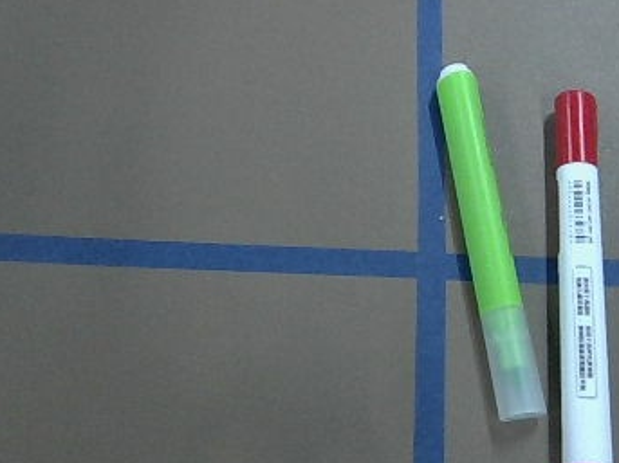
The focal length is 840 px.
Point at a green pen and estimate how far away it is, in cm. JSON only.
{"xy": [517, 386], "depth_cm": 26.8}
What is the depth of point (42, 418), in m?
0.268
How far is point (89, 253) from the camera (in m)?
0.292
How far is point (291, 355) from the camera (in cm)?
28.0
